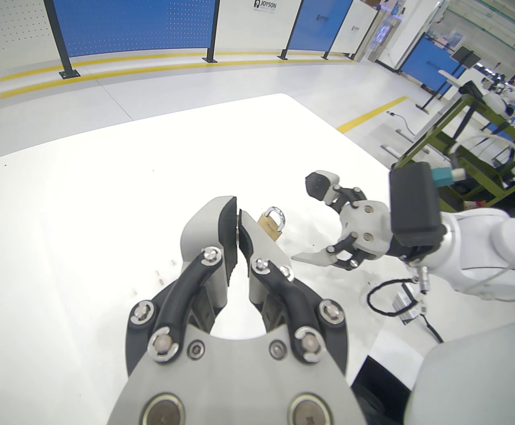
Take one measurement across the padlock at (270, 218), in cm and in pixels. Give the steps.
Real span ≈ 3.9 cm
Opposite edges: (265, 212), (281, 230)
Apparent span = √((281 − 265)² + (230 − 212)²) = 24 px
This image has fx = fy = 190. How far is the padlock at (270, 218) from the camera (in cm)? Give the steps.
Distance = focal length × real span / apparent span = 190 × 3.9 / 24 = 30.9 cm
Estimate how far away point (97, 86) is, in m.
1.384
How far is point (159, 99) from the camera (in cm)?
149.8
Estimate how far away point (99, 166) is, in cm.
32.3
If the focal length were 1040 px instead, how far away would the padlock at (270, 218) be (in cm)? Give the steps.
Distance = focal length × real span / apparent span = 1040 × 3.9 / 24 = 169.0 cm
